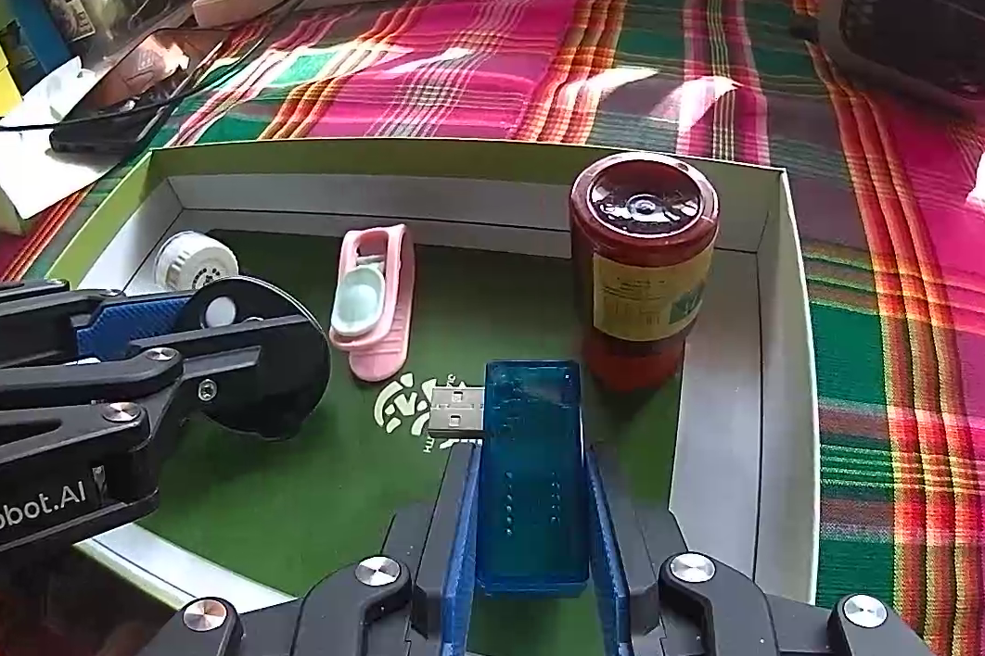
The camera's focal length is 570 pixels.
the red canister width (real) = 1.1 inches
